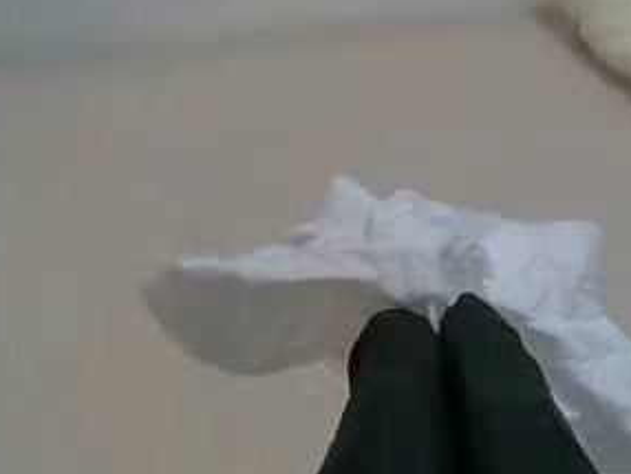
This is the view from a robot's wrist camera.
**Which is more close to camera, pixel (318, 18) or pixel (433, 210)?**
Pixel (433, 210)

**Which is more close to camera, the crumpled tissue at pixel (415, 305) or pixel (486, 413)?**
Pixel (486, 413)

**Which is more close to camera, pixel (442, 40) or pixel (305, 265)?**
Pixel (305, 265)

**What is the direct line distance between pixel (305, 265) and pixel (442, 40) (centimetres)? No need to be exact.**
75 centimetres

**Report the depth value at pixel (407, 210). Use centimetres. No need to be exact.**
13 centimetres

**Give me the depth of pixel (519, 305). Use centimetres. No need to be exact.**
12 centimetres

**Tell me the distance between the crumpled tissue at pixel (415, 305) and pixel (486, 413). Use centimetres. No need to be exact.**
4 centimetres

